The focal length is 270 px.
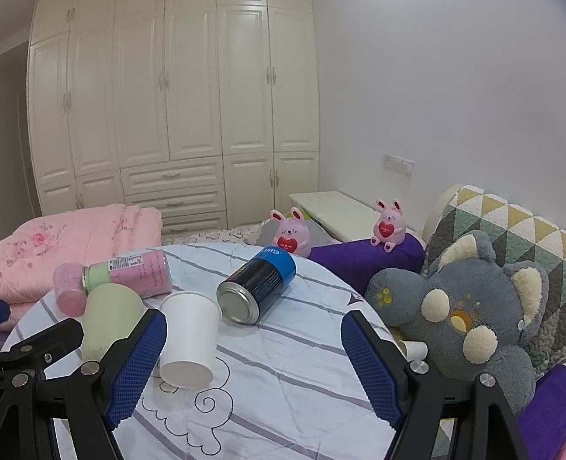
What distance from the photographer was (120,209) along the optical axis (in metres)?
1.36

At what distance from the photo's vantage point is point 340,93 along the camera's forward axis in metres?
1.70

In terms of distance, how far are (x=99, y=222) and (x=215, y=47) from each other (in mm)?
1471

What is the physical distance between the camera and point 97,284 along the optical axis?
307 millimetres

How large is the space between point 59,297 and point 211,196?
179.5cm

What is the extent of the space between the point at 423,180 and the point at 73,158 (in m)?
2.28

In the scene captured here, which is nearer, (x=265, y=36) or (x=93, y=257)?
(x=93, y=257)

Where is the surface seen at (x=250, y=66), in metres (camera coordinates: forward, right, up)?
(1.758, -0.214, 1.236)

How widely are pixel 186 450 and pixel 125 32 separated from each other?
2.29 metres

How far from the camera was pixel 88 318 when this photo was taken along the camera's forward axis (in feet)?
0.74

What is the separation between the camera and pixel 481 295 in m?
0.53

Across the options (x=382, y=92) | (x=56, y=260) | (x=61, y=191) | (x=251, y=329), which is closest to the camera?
(x=251, y=329)

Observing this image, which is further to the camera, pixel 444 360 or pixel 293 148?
pixel 293 148

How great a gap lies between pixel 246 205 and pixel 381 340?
2.09m

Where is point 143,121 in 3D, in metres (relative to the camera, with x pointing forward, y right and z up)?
(1.648, -0.978, 0.805)

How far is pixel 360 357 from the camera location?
0.307 feet

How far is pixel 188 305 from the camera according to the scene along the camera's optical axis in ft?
0.86

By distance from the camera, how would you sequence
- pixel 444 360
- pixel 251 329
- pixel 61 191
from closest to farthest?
pixel 251 329 → pixel 444 360 → pixel 61 191

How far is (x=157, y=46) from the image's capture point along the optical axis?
57.83 inches

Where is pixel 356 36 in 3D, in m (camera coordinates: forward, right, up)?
(1.342, 0.503, 1.222)

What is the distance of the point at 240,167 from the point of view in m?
2.03

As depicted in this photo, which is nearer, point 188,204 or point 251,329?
point 251,329

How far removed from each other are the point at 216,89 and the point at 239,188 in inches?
31.52
